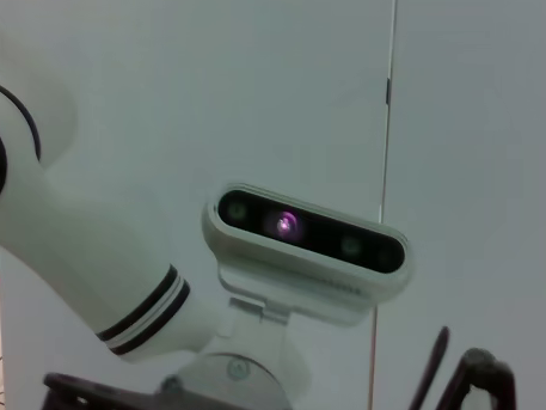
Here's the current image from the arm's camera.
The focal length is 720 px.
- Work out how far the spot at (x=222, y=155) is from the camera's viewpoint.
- 728 mm
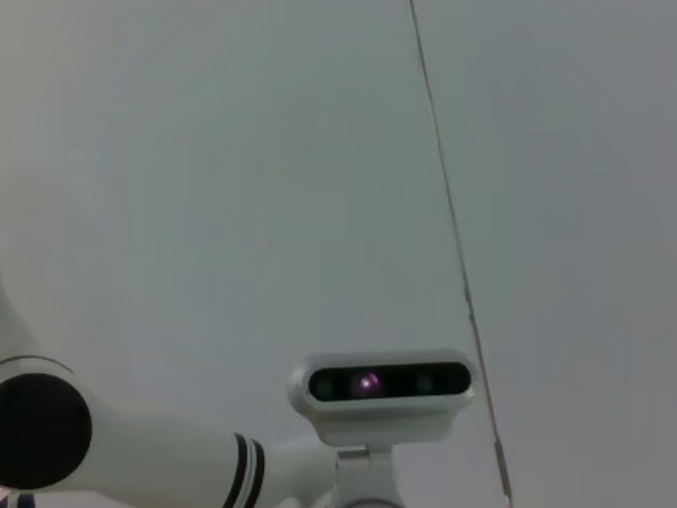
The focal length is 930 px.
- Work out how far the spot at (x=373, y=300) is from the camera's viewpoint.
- 812 mm
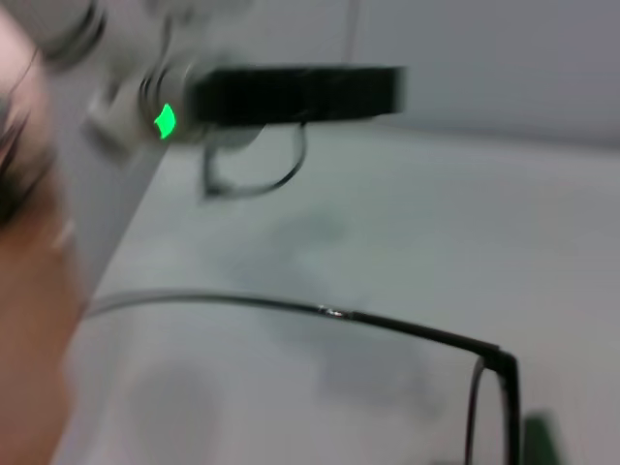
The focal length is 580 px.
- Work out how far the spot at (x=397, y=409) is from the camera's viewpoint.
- 424 mm
